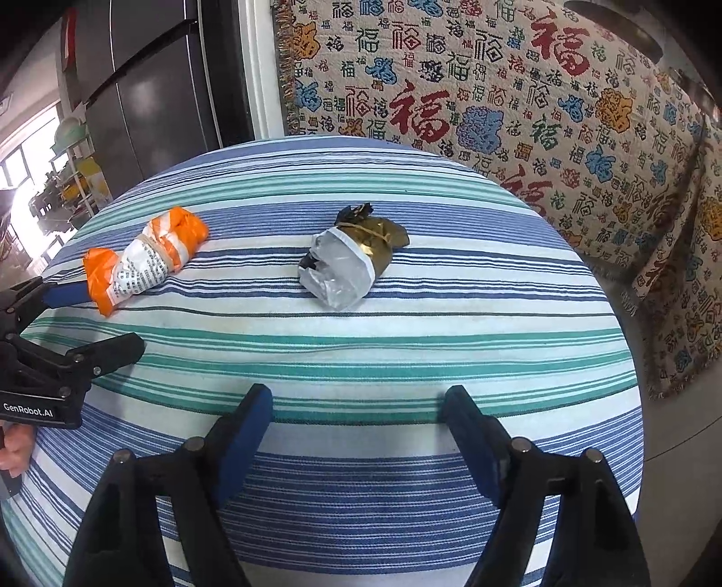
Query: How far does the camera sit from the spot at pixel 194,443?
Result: Maybe 6.8 centimeters.
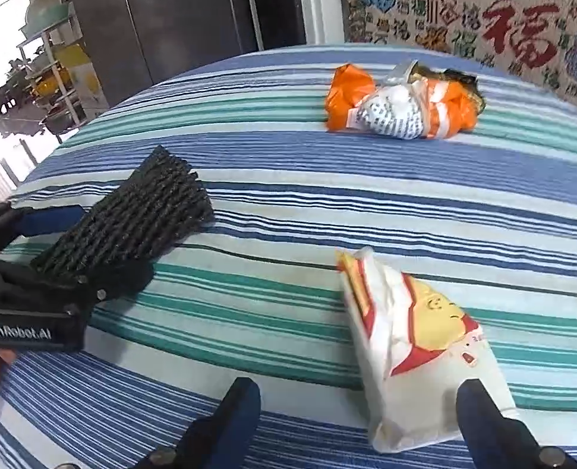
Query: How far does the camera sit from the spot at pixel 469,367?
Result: Maybe 10.7 centimeters.
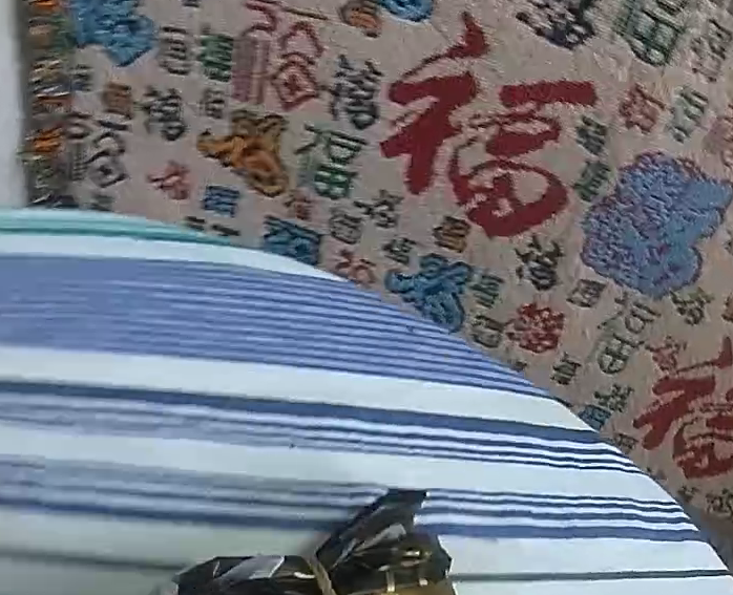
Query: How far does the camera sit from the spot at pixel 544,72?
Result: Maybe 33.6 centimeters.
